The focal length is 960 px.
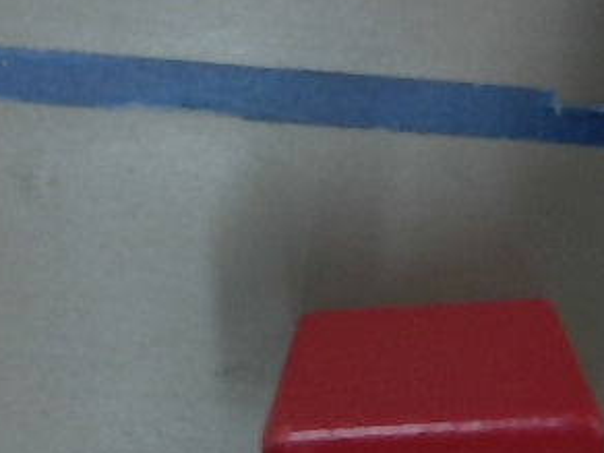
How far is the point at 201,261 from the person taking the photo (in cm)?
18.5

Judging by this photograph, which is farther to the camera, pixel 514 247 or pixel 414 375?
pixel 514 247

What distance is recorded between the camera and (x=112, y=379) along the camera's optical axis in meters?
0.19

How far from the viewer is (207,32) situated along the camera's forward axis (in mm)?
173

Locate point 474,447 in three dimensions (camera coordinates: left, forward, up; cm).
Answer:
(-2.5, 13.7, -3.1)

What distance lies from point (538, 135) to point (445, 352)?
44 millimetres

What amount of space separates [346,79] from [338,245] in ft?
0.10

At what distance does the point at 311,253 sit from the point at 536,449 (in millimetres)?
63

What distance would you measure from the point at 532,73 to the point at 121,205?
0.08m

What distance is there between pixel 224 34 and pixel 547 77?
0.193 feet

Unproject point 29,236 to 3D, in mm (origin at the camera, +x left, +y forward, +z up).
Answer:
(52, 187, -2)

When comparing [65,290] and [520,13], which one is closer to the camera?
[520,13]

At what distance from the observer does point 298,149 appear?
0.583 feet

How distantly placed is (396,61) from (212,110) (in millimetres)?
35

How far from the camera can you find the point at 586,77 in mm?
169

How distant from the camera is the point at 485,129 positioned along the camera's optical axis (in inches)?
6.82

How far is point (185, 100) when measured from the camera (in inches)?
6.97

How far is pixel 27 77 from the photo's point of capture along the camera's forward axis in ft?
0.59

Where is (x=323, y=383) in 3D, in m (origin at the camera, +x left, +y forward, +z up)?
(-0.004, 0.155, -0.025)

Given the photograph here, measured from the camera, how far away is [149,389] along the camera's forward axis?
0.19 m
